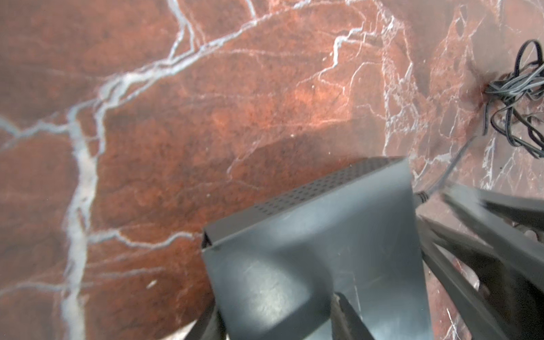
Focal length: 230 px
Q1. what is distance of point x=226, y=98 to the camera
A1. 0.099 metres

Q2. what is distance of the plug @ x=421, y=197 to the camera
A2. 0.155 metres

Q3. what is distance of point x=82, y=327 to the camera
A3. 0.081 metres

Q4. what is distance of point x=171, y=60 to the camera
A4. 0.091 metres

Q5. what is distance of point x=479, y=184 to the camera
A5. 0.186 metres

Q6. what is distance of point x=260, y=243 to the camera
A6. 0.080 metres

